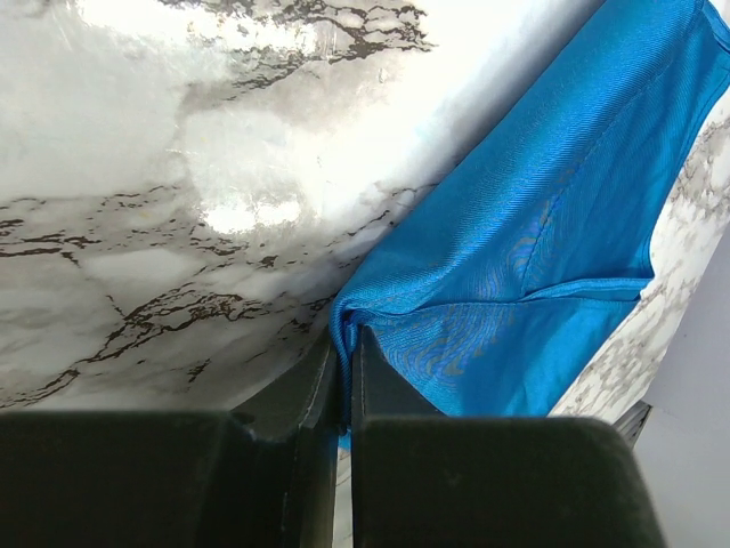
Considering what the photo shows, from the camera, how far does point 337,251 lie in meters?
0.139

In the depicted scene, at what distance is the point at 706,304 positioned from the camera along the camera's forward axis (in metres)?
0.567

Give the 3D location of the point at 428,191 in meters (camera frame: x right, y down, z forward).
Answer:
(0.021, -0.031, 0.155)

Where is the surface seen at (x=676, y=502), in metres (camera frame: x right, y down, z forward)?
(0.456, 0.329, 0.652)

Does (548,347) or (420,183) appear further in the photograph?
(548,347)

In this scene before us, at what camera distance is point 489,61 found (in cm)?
14.8

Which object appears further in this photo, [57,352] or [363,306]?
[363,306]

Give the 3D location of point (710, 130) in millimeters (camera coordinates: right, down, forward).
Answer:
(258, -112, 334)

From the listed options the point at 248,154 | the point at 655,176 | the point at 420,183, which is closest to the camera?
the point at 248,154

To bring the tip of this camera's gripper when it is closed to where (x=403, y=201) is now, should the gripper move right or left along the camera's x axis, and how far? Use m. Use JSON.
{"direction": "right", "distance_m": 0.018}

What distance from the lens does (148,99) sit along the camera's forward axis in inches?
3.49

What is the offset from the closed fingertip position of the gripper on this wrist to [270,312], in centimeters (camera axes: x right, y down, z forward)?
(-2.2, -0.9, -1.8)

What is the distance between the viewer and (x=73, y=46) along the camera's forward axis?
0.256 ft

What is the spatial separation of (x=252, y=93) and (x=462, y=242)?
0.078 meters

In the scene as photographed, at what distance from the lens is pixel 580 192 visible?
226 millimetres

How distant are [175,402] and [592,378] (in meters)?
0.388

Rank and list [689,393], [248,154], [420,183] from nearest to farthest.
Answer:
[248,154] < [420,183] < [689,393]

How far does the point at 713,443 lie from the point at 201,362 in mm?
730

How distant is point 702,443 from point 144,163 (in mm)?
767

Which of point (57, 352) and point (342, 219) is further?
point (342, 219)

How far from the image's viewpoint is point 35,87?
0.253 ft

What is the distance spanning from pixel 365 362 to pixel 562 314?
20.5cm

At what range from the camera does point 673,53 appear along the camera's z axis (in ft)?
0.615

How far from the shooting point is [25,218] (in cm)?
8.4

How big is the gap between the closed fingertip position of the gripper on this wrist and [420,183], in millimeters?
56

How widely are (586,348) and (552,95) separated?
0.695 ft

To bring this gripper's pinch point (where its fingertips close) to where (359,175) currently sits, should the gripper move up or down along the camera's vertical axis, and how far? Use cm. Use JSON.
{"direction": "up", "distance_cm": 4.9}
